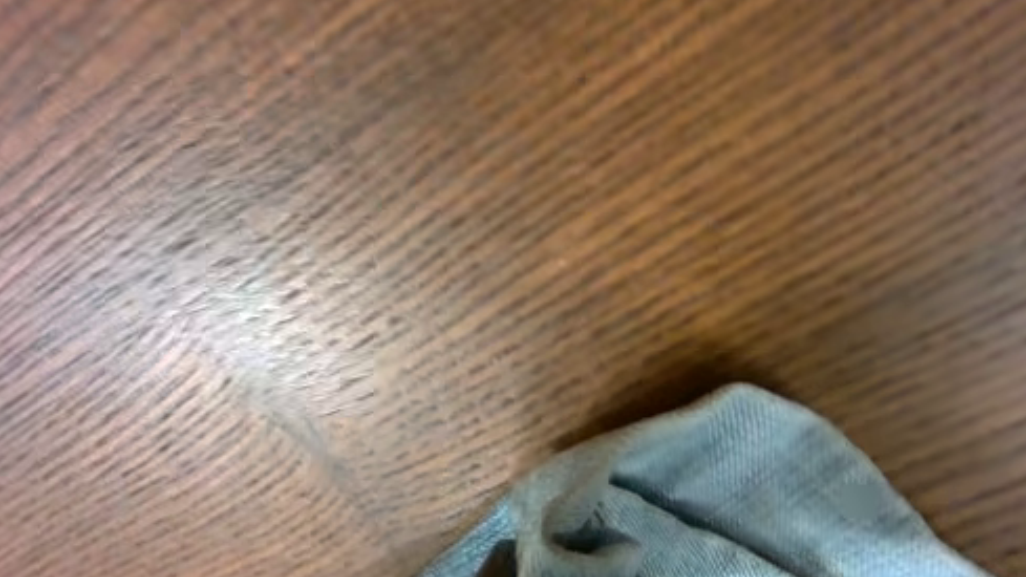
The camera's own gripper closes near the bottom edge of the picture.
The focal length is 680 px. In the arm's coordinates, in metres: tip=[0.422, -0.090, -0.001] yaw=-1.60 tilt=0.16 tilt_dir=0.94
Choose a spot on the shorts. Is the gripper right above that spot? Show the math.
Shorts: pixel (745, 515)
Where the gripper would land: (576, 529)
Error right in the image ≈ 0.025 m
Error up in the image ≈ 0.009 m
Image right, in the arm's axes = (cos(yaw), sin(yaw)) = (cos(-1.60), sin(-1.60)) = (-0.029, -1.000)
Image up, in the arm's axes = (-sin(yaw), cos(yaw)) = (1.000, -0.029)
Move = error right · image right + error up · image up = 0.025 · (-0.029, -1.000) + 0.009 · (1.000, -0.029) = (0.008, -0.025) m
Target = tip + move = (0.422, -0.090) + (0.008, -0.025) = (0.430, -0.115) m
Distance to move = √(0.008² + (-0.025)²) = 0.026 m
Lined up (within 0.02 m)? 0.026 ≥ 0.02, so no
